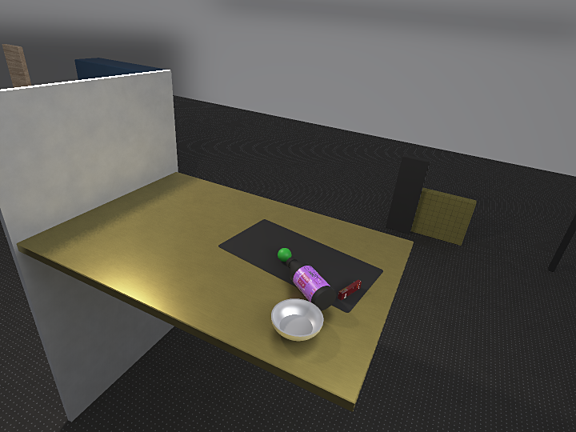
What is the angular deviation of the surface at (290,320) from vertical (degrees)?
90
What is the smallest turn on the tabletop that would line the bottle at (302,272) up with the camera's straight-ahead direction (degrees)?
32
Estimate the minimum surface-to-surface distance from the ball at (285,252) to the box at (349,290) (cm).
18.5
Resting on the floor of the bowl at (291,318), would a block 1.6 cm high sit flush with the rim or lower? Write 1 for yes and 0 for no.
1
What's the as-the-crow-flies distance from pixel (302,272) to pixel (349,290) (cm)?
12.9
